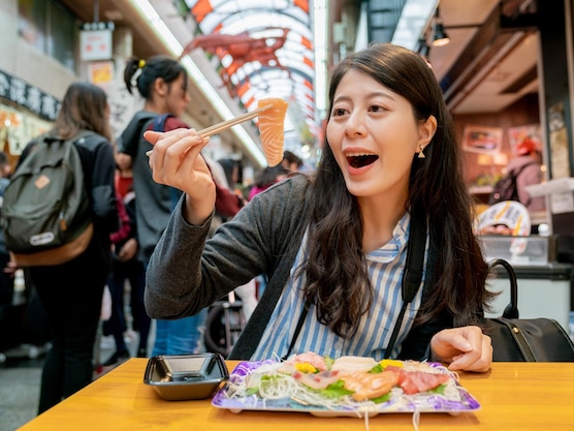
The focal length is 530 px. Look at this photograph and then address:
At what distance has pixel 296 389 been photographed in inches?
33.3

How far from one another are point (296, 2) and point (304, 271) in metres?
11.9

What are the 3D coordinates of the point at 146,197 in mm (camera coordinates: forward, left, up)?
(2432, 656, 82)

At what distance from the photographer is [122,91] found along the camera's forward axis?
20.4 feet

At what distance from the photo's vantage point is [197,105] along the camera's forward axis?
1506 cm

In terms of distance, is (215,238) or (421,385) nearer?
(421,385)

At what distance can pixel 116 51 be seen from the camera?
32.9 ft

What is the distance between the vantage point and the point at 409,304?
55.4 inches

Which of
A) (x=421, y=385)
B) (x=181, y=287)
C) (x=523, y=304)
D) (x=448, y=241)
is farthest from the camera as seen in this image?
(x=523, y=304)

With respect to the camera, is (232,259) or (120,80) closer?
(232,259)

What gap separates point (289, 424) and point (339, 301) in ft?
1.94

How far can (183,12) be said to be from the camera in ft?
29.0

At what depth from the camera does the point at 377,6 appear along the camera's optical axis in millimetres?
6881

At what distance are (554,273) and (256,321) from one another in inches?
88.8

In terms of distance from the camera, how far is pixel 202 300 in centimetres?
134

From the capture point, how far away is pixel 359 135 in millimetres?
1303

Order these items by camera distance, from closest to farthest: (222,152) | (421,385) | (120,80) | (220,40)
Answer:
(421,385)
(220,40)
(120,80)
(222,152)

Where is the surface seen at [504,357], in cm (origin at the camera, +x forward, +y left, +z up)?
(133, -54, -35)

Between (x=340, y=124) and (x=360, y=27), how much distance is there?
24.1 ft

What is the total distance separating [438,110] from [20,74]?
8.44 metres

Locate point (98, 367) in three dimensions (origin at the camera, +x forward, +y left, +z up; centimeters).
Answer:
(369, 133, -107)

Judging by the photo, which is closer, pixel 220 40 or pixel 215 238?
pixel 215 238

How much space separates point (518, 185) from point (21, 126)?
6.70 meters
